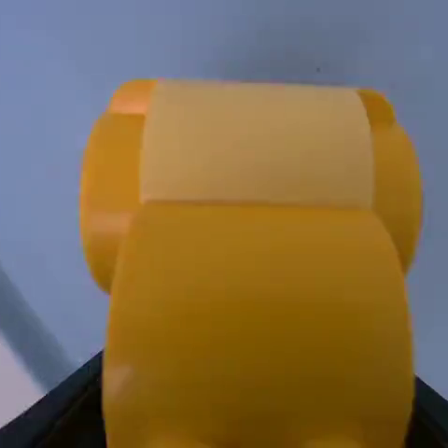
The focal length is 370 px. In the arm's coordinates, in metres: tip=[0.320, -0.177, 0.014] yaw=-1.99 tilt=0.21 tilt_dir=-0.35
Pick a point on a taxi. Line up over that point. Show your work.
Taxi: pixel (259, 327)
Going straight down, the gripper lands at: (245, 289)
Offset right in the picture ≈ 0.003 m
Offset up in the picture ≈ 0.029 m (as if seen from straight overhead; perspective puts the point's pixel below the landing spot)
Picture right, in the arm's axes = (cos(yaw), sin(yaw)) = (cos(-1.99), sin(-1.99)) = (-0.407, -0.913)
Picture up, in the arm's axes = (-sin(yaw), cos(yaw)) = (0.913, -0.407)
Move = offset right × picture right + offset up × picture up = 0.003 × (-0.407, -0.913) + 0.029 × (0.913, -0.407) = (0.025, -0.015) m
New position = tip + move = (0.320, -0.177) + (0.025, -0.015) = (0.345, -0.192) m
Length of the move = √(0.025² + (-0.015)²) = 0.029 m
Lined up to begin with (within 0.02 m)? 0.029 ≥ 0.02, so no
